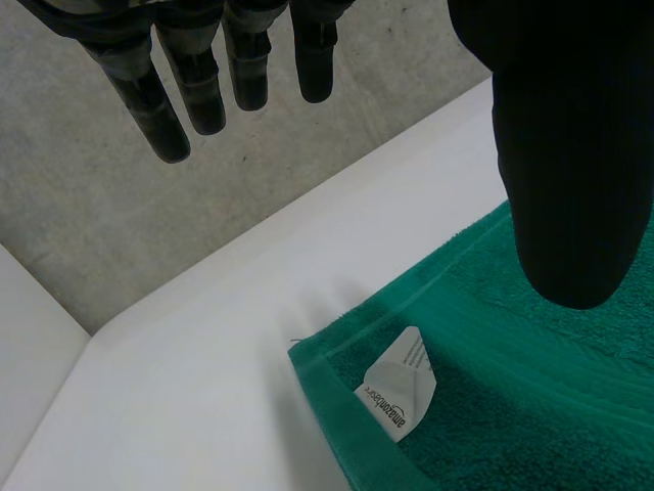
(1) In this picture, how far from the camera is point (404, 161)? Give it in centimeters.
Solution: 56.3 centimeters.
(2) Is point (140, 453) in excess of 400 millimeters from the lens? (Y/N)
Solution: N.
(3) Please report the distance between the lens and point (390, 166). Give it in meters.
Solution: 0.573 meters.
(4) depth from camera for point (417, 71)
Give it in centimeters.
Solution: 67.2 centimeters.
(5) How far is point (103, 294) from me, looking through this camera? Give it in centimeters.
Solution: 63.0 centimeters.
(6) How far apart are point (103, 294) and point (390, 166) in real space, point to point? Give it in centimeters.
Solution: 48.6 centimeters.
